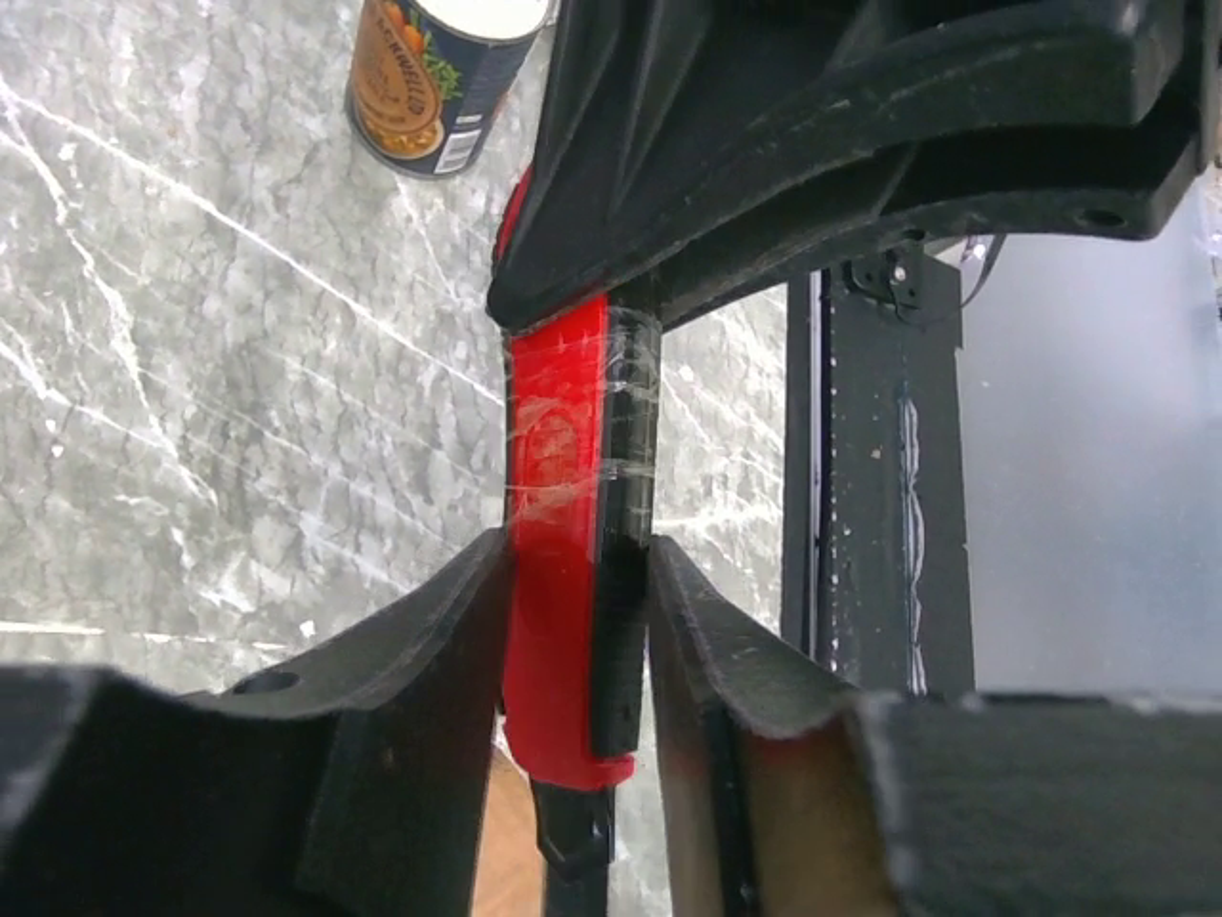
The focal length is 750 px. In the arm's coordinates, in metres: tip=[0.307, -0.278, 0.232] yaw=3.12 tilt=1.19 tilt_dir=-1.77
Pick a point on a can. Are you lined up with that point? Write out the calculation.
Can: at (434, 62)
Where the gripper would land if lowered straight down: (578, 552)
Gap right in the image: about -0.021 m
Gap up in the image: about 0.219 m
Image right, in the arm's axes = (cos(yaw), sin(yaw)) = (cos(3.12), sin(3.12)) = (-1.000, 0.022)
Image up, in the arm's axes = (-sin(yaw), cos(yaw)) = (-0.022, -1.000)
Move = gap right * image right + gap up * image up = -0.021 * (-1.000, 0.022) + 0.219 * (-0.022, -1.000) = (0.016, -0.219) m
Goal = tip + move = (0.307, -0.278) + (0.016, -0.219) = (0.323, -0.497) m
Length of the move = sqrt(0.016^2 + (-0.219)^2) = 0.220 m
Lined up (within 0.02 m)? 0.220 >= 0.02, so no
